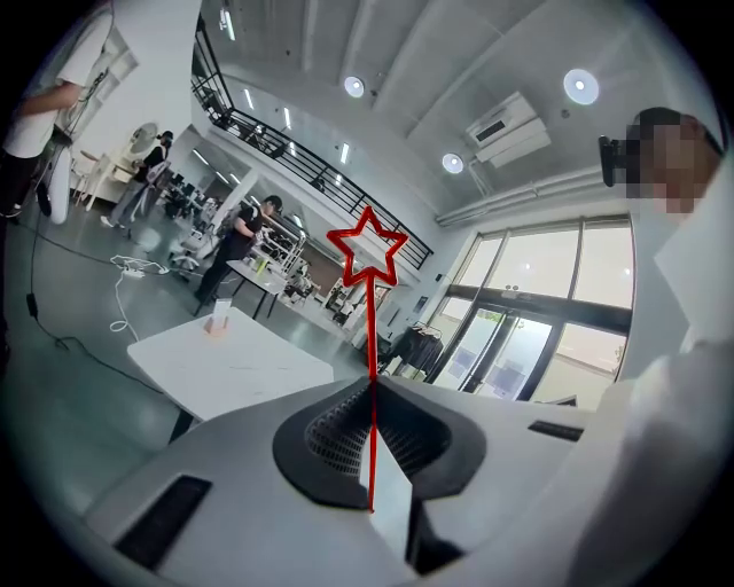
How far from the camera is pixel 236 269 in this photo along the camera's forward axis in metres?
1.581

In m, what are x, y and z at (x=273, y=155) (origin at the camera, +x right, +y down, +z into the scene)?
(-2.875, -4.126, 4.019)

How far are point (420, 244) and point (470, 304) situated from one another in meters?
2.534

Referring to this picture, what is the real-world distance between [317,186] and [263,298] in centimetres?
383.2

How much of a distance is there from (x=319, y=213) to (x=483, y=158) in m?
4.048

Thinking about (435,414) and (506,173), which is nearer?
(435,414)

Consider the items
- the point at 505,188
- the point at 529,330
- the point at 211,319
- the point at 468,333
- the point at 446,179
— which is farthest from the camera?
the point at 446,179

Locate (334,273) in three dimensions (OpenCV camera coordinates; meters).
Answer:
(-1.426, -0.765, 6.987)

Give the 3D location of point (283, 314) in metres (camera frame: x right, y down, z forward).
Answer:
(-1.935, 0.517, 3.684)

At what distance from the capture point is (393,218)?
4688 millimetres

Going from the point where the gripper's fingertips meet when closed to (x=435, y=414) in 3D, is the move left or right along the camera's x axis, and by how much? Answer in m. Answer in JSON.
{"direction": "right", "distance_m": 0.021}

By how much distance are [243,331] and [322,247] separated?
6.348 m

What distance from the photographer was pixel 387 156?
456.0 centimetres

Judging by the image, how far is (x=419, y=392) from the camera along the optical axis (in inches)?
3.18

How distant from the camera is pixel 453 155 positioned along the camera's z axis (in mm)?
3046

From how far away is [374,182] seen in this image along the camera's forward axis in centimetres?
480.9

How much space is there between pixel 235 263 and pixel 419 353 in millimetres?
3199

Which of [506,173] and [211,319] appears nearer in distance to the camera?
[211,319]

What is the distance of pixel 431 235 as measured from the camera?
516.6cm

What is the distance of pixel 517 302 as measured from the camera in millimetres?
2339

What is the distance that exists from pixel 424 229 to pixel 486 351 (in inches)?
156.06

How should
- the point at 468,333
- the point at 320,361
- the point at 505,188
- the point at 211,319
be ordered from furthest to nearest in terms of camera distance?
the point at 505,188, the point at 468,333, the point at 320,361, the point at 211,319

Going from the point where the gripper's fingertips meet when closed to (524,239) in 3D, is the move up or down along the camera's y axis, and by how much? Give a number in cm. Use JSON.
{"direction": "up", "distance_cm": 119.0}

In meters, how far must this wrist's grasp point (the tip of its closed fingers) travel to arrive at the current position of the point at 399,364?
4.227

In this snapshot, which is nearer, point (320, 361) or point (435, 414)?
point (435, 414)

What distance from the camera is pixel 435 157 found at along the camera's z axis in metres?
4.128

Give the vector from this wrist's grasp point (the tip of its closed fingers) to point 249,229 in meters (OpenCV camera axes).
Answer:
(-1.412, -0.785, 1.626)
